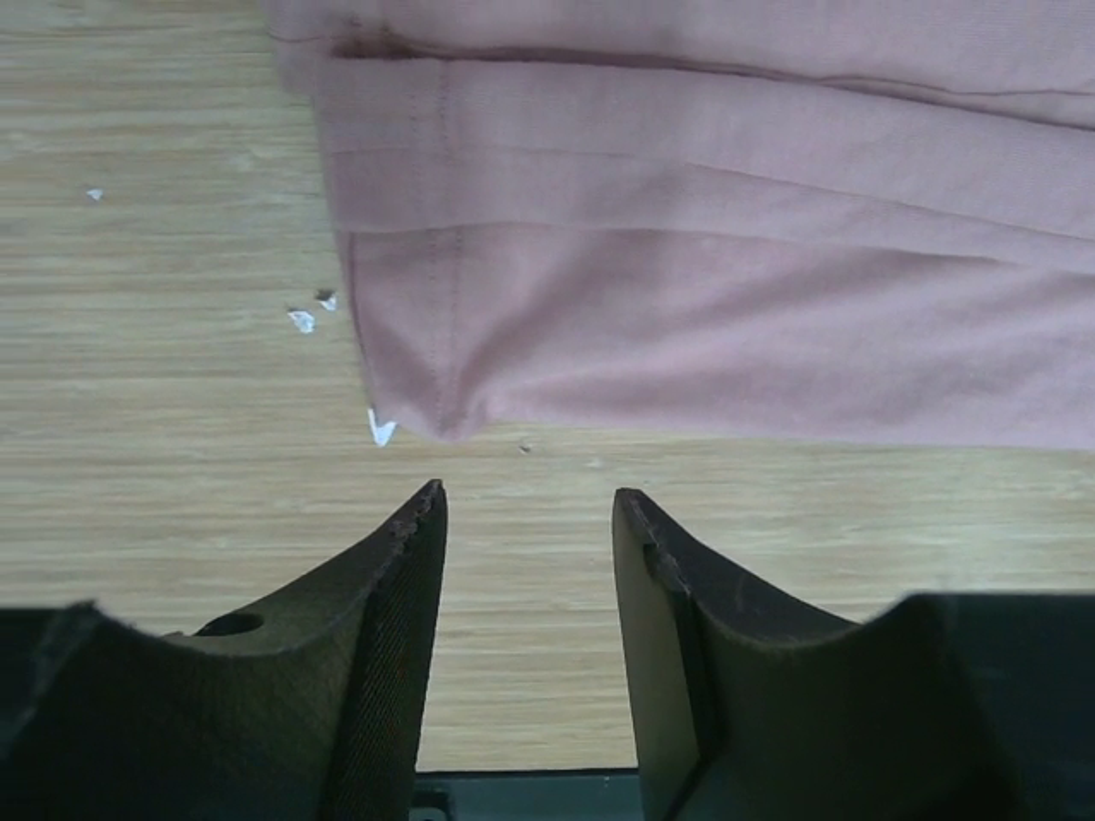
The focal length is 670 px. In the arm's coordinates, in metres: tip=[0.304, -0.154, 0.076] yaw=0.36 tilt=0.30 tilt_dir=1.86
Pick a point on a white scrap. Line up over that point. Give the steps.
White scrap: pixel (382, 431)
Going straight down, the gripper lands at: (530, 358)
Offset right in the picture ≈ -0.049 m
Offset up in the picture ≈ -0.028 m
Picture right, in the arm's axes = (cos(yaw), sin(yaw)) = (cos(0.36), sin(0.36)) = (0.936, 0.352)
Picture up, in the arm's axes = (-sin(yaw), cos(yaw)) = (-0.352, 0.936)
Move = offset right × picture right + offset up × picture up = -0.049 × (0.936, 0.352) + (-0.028) × (-0.352, 0.936) = (-0.036, -0.043) m
Target = tip + move = (0.304, -0.154) + (-0.036, -0.043) = (0.268, -0.197) m
Distance to move = √((-0.036)² + (-0.043)²) = 0.056 m
Lined up already (within 0.02 m)? 0.056 ≥ 0.02, so no
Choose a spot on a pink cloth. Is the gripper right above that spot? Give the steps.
Pink cloth: pixel (739, 218)
Going straight down, the gripper lands at: (530, 358)
Offset right in the picture ≈ 0.055 m
Offset up in the picture ≈ 0.044 m
Picture right, in the arm's axes = (cos(yaw), sin(yaw)) = (cos(0.36), sin(0.36)) = (0.936, 0.352)
Picture up, in the arm's axes = (-sin(yaw), cos(yaw)) = (-0.352, 0.936)
Move = offset right × picture right + offset up × picture up = 0.055 × (0.936, 0.352) + 0.044 × (-0.352, 0.936) = (0.036, 0.061) m
Target = tip + move = (0.304, -0.154) + (0.036, 0.061) = (0.340, -0.093) m
Distance to move = √(0.036² + 0.061²) = 0.071 m
Lined up (within 0.02 m)? 0.071 ≥ 0.02, so no
